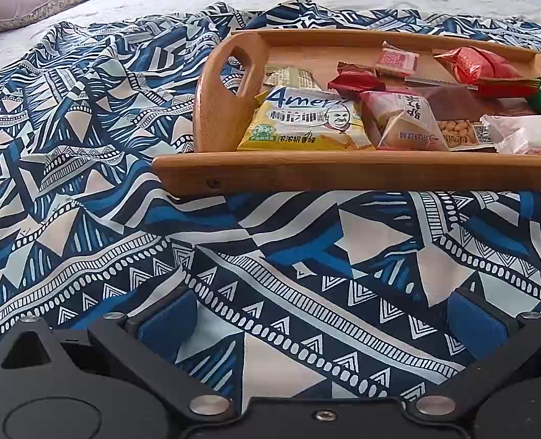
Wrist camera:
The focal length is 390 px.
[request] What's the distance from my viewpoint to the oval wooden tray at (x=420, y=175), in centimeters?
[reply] ~17.7 centimeters
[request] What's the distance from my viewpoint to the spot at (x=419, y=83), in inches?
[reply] ~9.6 inches
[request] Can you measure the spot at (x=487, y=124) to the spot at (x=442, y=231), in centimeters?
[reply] ~9.6 centimeters
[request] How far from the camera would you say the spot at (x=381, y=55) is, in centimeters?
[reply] ~32.4 centimeters
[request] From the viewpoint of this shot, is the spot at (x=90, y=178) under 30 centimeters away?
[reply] yes
